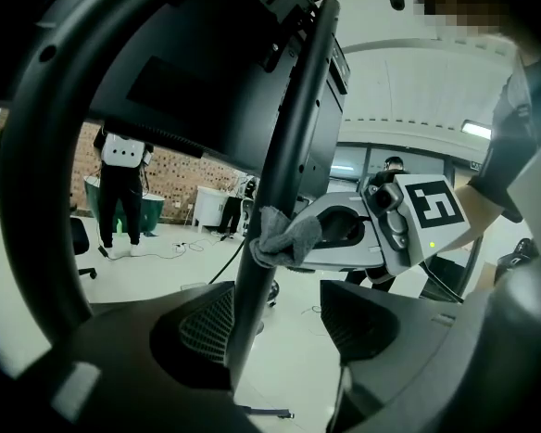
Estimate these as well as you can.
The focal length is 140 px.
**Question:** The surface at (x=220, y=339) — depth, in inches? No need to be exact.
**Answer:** Approximately 3 in.

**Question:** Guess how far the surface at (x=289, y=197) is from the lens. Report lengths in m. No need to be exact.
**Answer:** Approximately 0.15 m.

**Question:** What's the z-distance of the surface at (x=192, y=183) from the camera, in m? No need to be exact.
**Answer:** Approximately 2.51 m.

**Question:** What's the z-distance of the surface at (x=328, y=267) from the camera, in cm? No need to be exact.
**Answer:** Approximately 13 cm.

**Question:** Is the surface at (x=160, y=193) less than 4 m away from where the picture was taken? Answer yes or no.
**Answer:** Yes.

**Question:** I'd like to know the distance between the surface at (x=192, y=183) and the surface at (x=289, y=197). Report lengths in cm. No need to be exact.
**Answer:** Approximately 289 cm.

